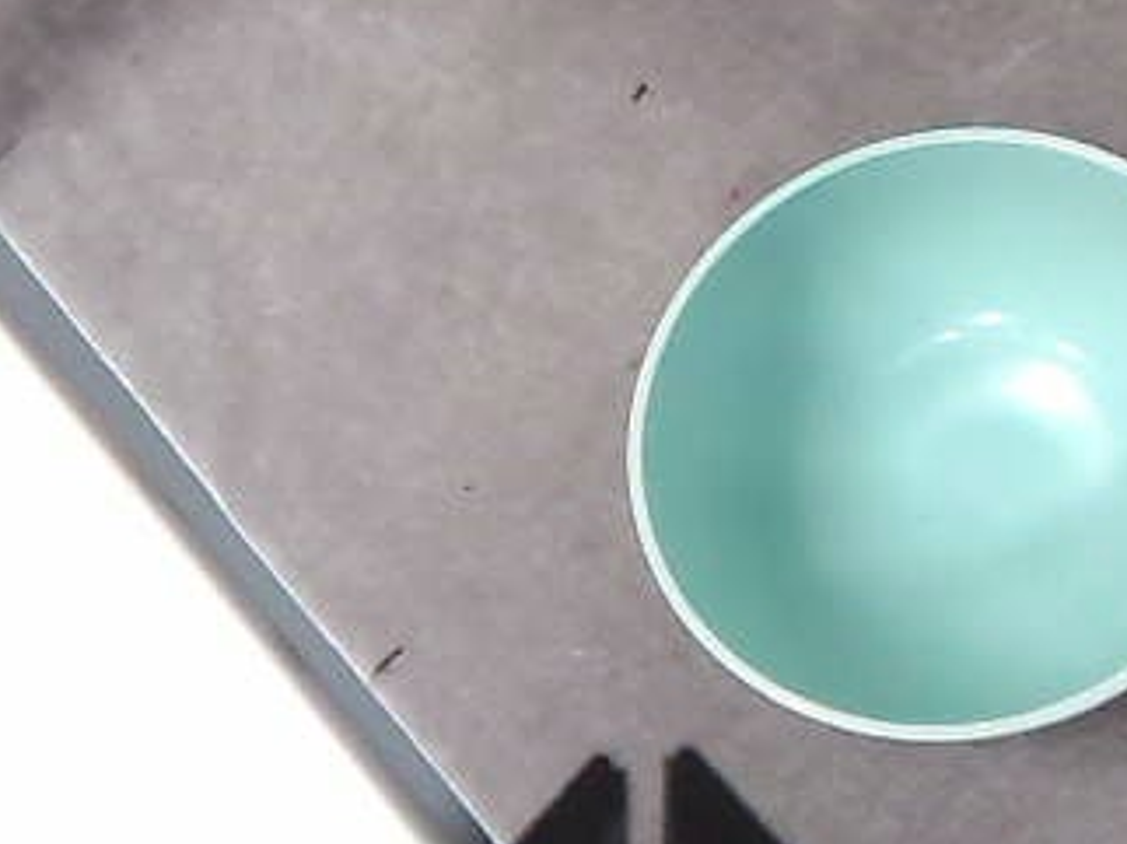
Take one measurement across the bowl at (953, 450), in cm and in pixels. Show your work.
Actual span: about 12.1 cm
Opposite edges: (957, 131), (957, 737)
Span in pixels = 737 - 131 = 606 px
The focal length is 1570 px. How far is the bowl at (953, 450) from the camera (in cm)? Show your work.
Depth = focal length * actual span / span in pixels = 1570 * 12.1 / 606 = 31.3 cm
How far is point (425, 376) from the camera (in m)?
0.40
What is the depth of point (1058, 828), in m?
0.31
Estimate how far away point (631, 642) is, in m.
0.35
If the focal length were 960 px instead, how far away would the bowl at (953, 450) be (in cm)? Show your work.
Depth = focal length * actual span / span in pixels = 960 * 12.1 / 606 = 19.2 cm
